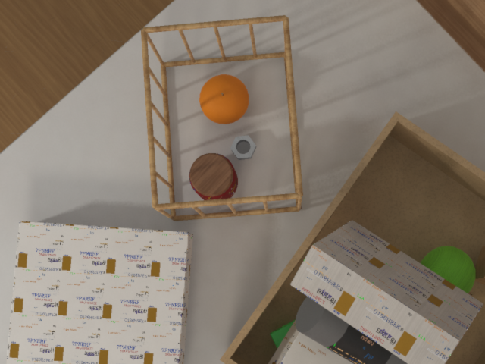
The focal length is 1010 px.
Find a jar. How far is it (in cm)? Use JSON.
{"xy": [213, 177], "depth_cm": 135.6}
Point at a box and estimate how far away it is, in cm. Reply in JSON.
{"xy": [386, 295], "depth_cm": 117.6}
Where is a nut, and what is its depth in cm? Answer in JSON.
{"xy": [243, 139], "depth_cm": 144.2}
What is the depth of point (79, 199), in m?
1.460
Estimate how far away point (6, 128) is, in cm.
218.9
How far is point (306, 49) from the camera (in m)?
1.468
